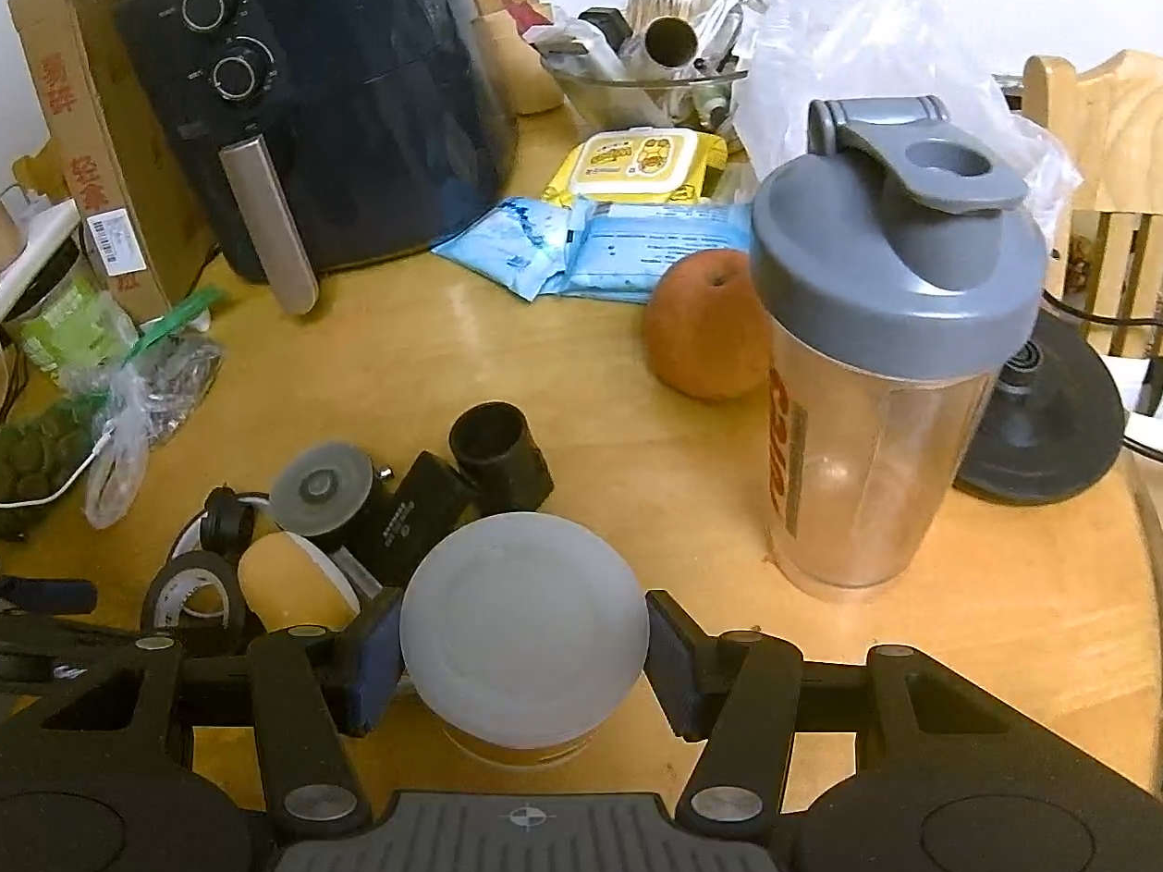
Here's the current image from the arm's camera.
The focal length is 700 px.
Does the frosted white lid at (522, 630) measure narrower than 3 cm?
No

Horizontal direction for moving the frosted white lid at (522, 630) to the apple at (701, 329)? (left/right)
Right

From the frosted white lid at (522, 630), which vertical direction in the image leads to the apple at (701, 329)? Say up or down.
Up

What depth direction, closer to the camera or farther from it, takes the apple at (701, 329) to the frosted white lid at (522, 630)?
Closer

